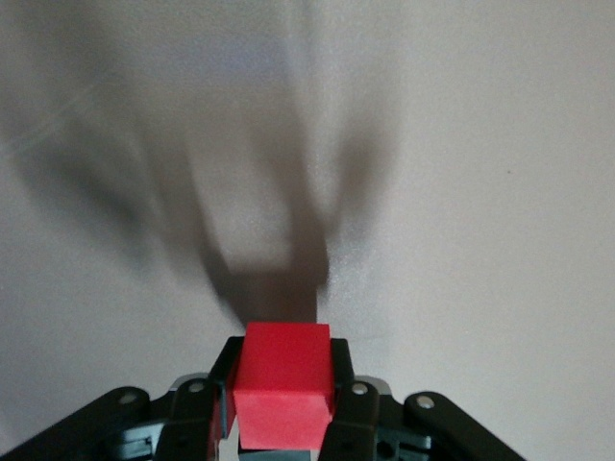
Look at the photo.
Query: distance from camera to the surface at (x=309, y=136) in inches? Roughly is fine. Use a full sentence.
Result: The depth of the surface at (x=309, y=136) is 5 inches.
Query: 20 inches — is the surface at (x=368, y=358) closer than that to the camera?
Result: yes
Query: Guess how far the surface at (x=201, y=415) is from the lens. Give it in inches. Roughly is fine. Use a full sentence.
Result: The z-distance from the camera to the surface at (x=201, y=415) is 4 inches.
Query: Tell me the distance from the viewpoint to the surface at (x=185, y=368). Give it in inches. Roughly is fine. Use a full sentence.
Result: From the lens, the surface at (x=185, y=368) is about 8 inches away.
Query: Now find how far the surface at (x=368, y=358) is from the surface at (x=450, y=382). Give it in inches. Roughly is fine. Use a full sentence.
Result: The vector from the surface at (x=450, y=382) to the surface at (x=368, y=358) has a length of 2 inches.
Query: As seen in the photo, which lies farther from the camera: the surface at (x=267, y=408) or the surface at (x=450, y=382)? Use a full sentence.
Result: Comparing the surface at (x=267, y=408) with the surface at (x=450, y=382), the object at greater depth is the surface at (x=450, y=382).
